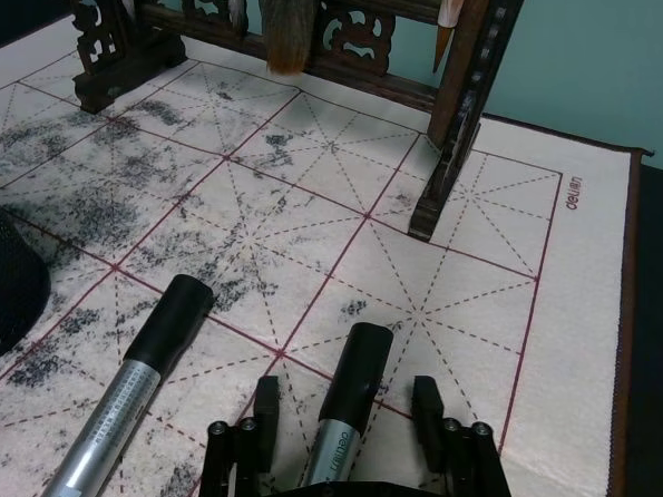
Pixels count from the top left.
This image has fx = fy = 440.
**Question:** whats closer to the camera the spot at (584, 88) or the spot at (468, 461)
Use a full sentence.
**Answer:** Checking the spot at (584, 88) against the spot at (468, 461), the one with less depth is the spot at (468, 461).

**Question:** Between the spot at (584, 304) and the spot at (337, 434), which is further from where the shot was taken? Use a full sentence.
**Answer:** Comparing the spot at (584, 304) and the spot at (337, 434), the more distant object is the spot at (584, 304).

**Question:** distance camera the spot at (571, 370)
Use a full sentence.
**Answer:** The picture puts the spot at (571, 370) at a depth of 19.8 cm.

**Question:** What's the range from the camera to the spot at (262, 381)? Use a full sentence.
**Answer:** The spot at (262, 381) appears at a camera distance of 17.5 cm.

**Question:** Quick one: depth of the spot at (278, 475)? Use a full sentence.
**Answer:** From the look of it, the spot at (278, 475) is 16.6 cm from the camera.

